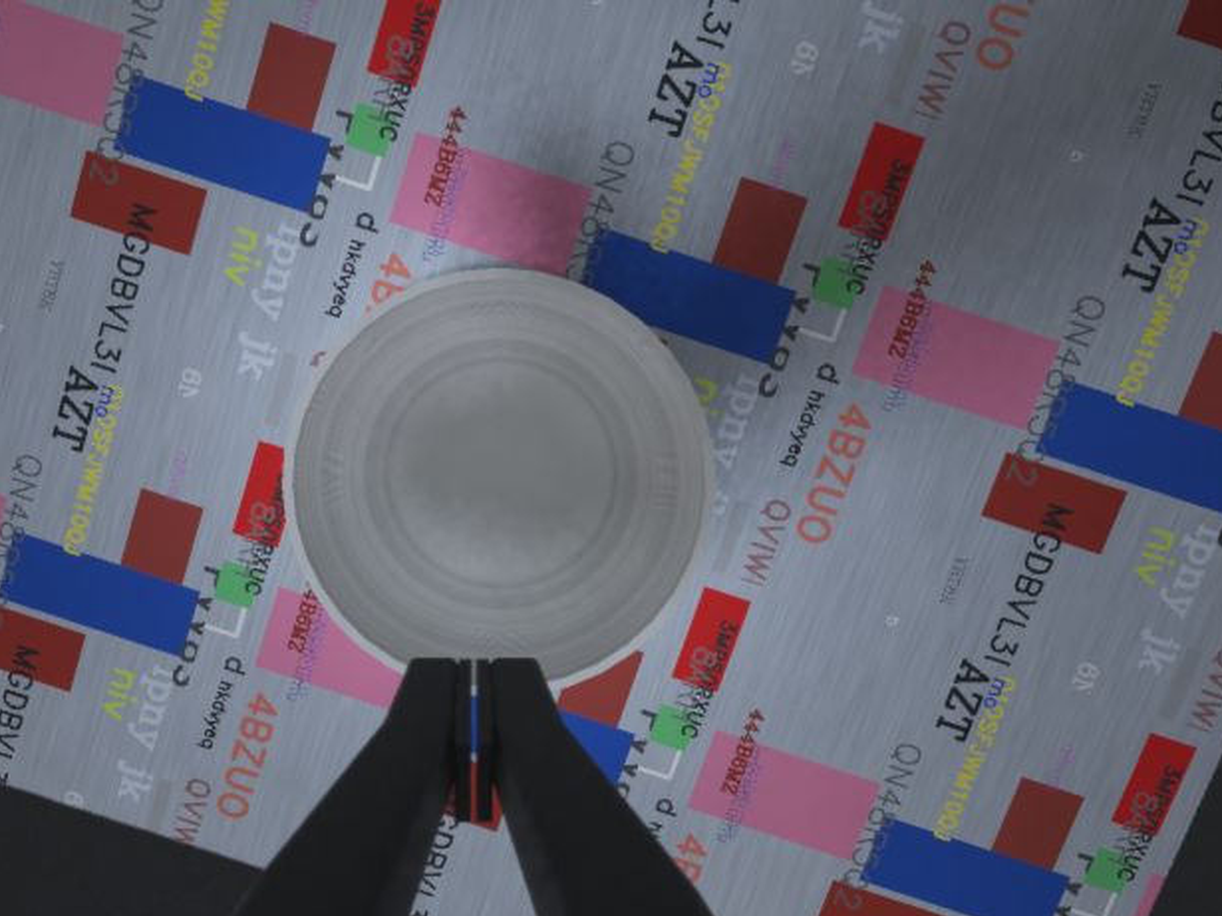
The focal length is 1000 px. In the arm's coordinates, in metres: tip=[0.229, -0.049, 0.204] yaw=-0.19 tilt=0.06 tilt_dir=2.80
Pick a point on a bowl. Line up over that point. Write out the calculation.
Bowl: at (499, 475)
Where the gripper would land: (503, 512)
Error right in the picture: about -0.001 m
Error up in the picture: about 0.012 m
Picture right, in the arm's axes = (cos(yaw), sin(yaw)) = (cos(-0.19), sin(-0.19)) = (0.982, -0.189)
Picture up, in the arm's axes = (-sin(yaw), cos(yaw)) = (0.189, 0.982)
Move = error right * picture right + error up * picture up = -0.001 * (0.982, -0.189) + 0.012 * (0.189, 0.982) = (0.001, 0.012) m
New position = tip + move = (0.229, -0.049) + (0.001, 0.012) = (0.230, -0.037) m
Length of the move = sqrt(0.001^2 + 0.012^2) = 0.012 m
Lined up before moving (within 0.02 m)? 0.012 < 0.02, so yes
